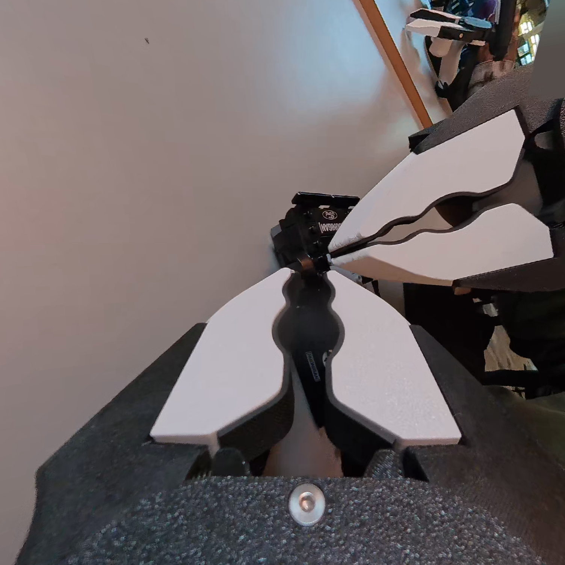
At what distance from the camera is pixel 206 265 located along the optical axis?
142 mm

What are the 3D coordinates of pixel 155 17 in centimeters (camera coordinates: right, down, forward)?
(-6.1, -12.8, 16.1)

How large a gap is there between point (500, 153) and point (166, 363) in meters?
0.145

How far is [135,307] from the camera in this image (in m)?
0.117

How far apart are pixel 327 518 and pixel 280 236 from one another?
0.442 ft

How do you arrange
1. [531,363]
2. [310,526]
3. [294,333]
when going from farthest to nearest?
[531,363] > [294,333] > [310,526]

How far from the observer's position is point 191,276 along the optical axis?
13.6cm

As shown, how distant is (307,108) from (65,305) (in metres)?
0.220

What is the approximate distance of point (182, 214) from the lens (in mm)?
141

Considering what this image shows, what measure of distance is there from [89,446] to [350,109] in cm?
33.0

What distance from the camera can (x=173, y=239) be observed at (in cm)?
13.5

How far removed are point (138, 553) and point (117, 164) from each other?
0.416 feet

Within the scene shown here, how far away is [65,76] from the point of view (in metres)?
0.124

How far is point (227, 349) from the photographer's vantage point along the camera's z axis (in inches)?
3.35

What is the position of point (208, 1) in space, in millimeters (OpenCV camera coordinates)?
(-43, -166, 194)

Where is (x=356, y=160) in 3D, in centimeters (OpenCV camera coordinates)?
(7.0, -11.2, 28.0)

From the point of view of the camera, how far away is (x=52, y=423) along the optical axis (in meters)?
0.093

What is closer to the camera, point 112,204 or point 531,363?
point 112,204

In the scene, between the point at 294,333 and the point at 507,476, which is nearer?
the point at 507,476

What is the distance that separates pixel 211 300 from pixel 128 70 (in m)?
0.105

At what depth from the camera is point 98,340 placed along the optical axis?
0.348 feet

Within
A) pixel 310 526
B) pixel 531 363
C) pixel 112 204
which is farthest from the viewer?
pixel 531 363
